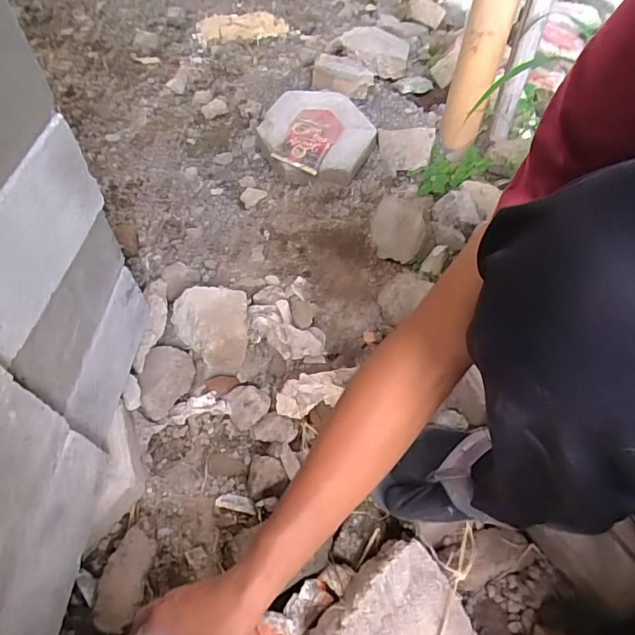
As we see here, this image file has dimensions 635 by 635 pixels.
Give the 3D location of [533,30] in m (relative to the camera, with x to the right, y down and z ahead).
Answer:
(0.386, -0.514, 0.848)

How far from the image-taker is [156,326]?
2.121 feet

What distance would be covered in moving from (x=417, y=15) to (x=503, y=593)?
5.211 ft

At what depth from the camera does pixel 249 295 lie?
0.718 m

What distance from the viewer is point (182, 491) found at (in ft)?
1.847

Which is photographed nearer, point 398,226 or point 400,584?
point 400,584

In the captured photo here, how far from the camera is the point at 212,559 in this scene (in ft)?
1.689

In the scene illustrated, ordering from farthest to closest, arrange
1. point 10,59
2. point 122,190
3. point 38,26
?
point 38,26 > point 122,190 > point 10,59

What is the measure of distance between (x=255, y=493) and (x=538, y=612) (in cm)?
33.3

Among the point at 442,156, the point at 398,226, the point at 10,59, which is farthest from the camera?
the point at 442,156

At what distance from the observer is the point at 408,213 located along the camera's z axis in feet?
2.457

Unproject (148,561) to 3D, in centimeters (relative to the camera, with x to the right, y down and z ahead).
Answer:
(-17.6, 25.4, 49.2)

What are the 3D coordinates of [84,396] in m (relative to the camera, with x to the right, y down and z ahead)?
(-0.242, 0.082, 0.491)

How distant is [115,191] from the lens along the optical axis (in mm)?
831

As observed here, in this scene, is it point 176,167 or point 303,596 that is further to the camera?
point 176,167

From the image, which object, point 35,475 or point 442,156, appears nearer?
point 35,475

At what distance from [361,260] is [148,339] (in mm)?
357

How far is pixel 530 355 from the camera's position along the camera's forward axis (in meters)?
0.178

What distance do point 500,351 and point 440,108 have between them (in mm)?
1063

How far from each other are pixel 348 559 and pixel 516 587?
184mm

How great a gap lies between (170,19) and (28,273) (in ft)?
3.566

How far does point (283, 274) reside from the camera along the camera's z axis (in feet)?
2.455

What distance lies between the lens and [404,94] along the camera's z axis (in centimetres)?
112.9
